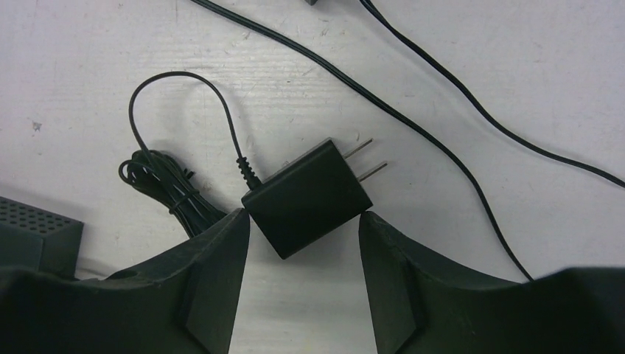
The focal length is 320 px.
What depth would a depth sensor at the camera report for the point at (508,115) in millimetres? -> 153
Distance of the point at (508,115) relative to the point at (267,26) in millimetres? -> 123
Camera distance of the point at (178,146) in millimetres? -> 163
does the point at (303,122) exceed 200 mm in distance from the camera -> No
Can you tell how far the point at (136,64) is from the camera in millimetres? -> 157
From this vantage point, how far off is the point at (63,40) in millimetres? -> 156
Depth of the point at (47,212) from the viewer in millimetres? -> 169
Distance, the point at (63,40) to the point at (178,146) in millimetres? -> 76
